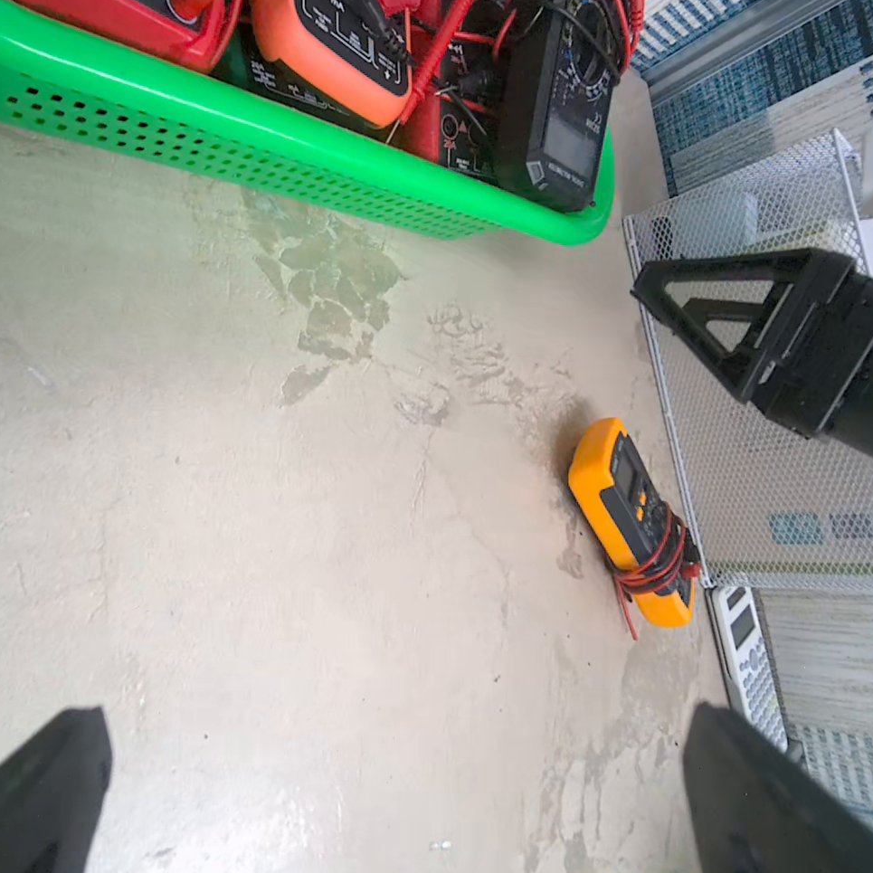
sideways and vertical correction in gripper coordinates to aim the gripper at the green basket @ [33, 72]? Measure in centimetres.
left by 9.5 centimetres / up by 8.7 centimetres
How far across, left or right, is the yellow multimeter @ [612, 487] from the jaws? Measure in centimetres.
right by 14.3 centimetres
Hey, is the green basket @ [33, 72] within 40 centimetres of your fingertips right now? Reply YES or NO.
YES
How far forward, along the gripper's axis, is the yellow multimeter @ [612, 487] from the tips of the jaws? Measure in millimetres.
276 millimetres
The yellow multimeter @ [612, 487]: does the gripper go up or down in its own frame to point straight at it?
down
